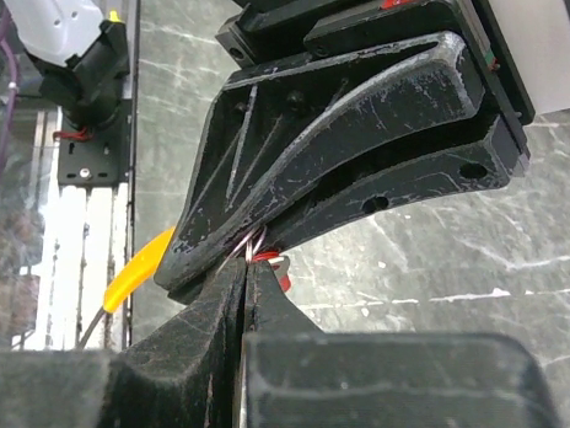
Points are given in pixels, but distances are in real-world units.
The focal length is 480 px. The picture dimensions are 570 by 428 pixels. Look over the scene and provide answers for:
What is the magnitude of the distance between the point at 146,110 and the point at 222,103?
43.9 cm

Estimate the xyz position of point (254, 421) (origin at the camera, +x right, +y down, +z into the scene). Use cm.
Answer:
(-0.2, 1.3, 3.1)

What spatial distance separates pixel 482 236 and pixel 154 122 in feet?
1.39

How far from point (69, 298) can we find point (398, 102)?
1.549 ft

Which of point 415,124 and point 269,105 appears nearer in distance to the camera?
point 415,124

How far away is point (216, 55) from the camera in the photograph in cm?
63.0

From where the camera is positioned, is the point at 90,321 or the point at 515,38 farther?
the point at 90,321

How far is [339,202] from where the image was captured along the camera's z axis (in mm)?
158

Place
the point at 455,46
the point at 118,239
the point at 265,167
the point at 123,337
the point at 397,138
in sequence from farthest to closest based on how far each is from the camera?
1. the point at 118,239
2. the point at 123,337
3. the point at 265,167
4. the point at 397,138
5. the point at 455,46

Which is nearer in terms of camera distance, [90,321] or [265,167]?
[265,167]

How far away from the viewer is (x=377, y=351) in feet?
0.11

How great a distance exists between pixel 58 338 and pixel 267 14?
44.0 centimetres

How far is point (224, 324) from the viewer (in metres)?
0.09

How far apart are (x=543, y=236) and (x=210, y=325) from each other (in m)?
0.61

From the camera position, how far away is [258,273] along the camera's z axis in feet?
0.42

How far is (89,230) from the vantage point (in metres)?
0.53

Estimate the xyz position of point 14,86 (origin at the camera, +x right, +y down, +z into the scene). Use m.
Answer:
(-0.330, -0.155, 0.571)

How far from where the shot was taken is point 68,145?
0.55 metres

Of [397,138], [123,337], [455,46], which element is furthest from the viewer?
[123,337]

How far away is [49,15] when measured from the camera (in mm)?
397

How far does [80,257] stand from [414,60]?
483mm

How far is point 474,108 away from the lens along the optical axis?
0.13 metres

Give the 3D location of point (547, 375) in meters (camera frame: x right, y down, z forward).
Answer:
(0.290, 0.179, 0.543)
